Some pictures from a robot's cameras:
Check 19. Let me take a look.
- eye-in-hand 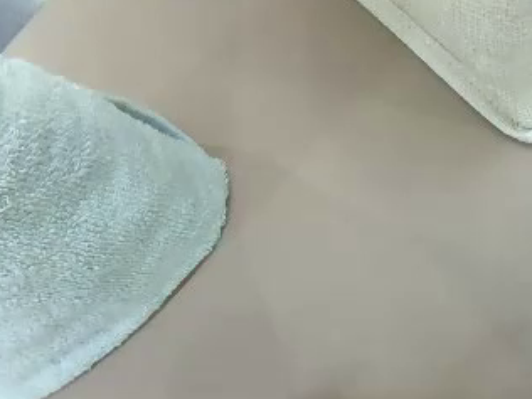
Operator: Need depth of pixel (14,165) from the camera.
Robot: 16.5 cm.
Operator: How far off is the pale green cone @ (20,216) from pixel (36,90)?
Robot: 4.1 cm.
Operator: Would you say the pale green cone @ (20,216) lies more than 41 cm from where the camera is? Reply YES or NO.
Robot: NO.
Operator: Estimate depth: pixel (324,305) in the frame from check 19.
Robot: 25.5 cm.
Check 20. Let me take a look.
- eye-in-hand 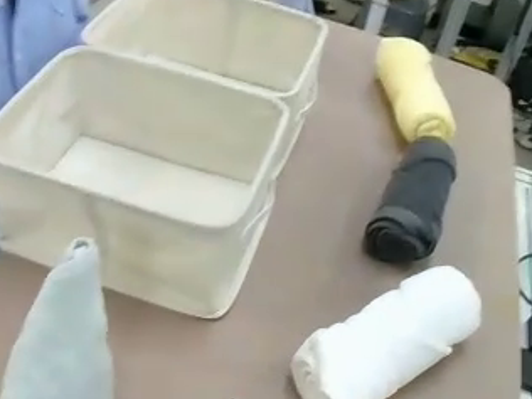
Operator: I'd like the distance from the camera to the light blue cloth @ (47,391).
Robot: 41.7 cm.
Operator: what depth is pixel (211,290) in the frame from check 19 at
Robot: 27.6 cm.
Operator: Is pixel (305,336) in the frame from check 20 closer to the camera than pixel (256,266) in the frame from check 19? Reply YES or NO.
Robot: NO.
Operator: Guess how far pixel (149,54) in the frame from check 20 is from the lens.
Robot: 95.0 cm.
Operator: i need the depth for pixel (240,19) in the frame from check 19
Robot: 29.4 cm.
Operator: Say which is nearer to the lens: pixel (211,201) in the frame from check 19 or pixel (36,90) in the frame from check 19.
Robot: Pixel (36,90) in the frame from check 19.
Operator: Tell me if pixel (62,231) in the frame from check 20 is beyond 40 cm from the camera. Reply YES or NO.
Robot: YES.
